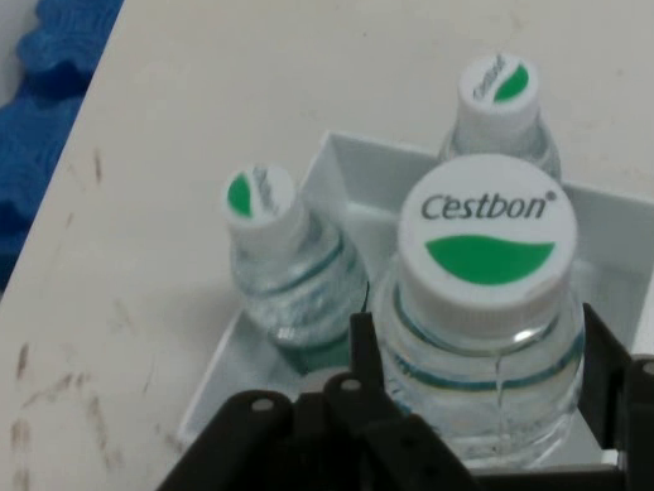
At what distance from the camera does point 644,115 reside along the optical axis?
506 mm

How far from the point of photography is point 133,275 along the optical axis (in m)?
0.514

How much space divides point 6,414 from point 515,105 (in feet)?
1.194

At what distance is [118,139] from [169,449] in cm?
24.5

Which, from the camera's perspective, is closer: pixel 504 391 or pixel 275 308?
pixel 504 391

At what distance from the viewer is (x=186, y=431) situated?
36.7cm

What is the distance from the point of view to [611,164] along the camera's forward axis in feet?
1.615

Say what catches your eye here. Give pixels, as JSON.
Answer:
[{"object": "water bottle", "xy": [487, 326]}]

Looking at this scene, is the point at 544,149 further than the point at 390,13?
No

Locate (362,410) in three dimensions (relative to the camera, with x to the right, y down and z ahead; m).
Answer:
(0.006, 0.029, 0.134)

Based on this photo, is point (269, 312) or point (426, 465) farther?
point (269, 312)

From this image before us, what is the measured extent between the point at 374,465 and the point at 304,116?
46.0cm

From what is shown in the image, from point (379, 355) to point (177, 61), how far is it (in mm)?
492

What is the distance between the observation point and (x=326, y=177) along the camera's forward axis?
18.09 inches

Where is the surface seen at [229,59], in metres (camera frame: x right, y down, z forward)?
(-0.075, -0.143, 0.597)

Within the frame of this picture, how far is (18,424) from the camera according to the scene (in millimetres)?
475

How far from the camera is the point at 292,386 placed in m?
0.442

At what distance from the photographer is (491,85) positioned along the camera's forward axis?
11.86 inches
